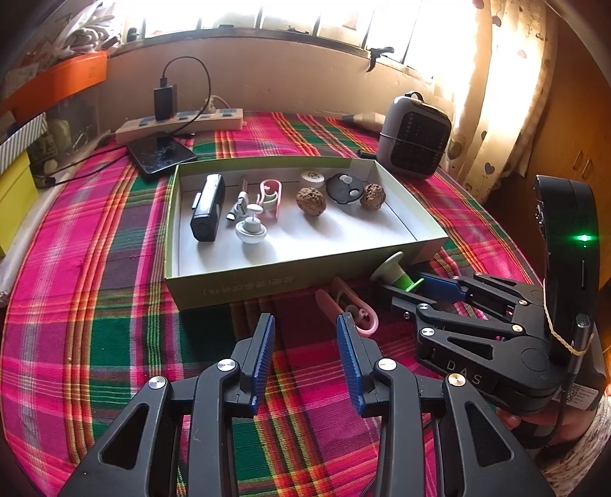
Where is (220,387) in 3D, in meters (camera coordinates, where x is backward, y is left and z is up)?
(-0.066, 0.028, -0.042)

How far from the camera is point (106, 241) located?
0.165 m

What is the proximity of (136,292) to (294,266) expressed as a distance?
0.402 feet

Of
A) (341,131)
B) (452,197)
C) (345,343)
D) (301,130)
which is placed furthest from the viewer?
(341,131)

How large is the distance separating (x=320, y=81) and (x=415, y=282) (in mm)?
559

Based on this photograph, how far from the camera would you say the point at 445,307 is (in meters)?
0.188

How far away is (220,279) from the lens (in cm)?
13.1

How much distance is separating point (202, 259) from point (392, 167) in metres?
0.315

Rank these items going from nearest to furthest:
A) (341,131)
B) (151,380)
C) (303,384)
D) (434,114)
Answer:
(151,380), (303,384), (434,114), (341,131)

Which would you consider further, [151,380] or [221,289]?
[221,289]

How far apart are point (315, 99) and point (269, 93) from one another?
4.84 inches

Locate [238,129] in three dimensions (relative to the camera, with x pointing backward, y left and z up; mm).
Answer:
(-367, 122, 237)

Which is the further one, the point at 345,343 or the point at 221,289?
the point at 221,289

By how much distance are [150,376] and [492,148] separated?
109.4 cm

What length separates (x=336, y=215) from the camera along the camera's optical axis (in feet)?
0.790

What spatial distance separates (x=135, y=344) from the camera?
11.9 cm

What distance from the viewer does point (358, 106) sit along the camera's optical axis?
0.552 metres

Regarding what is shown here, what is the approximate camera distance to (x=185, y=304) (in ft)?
0.452

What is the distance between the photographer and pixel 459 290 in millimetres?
150

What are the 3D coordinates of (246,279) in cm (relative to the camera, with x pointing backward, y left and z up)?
(-13.9, 3.5, -1.2)

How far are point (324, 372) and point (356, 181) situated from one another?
20.3cm

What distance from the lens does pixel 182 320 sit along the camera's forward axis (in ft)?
0.457

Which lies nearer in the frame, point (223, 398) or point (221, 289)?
point (223, 398)
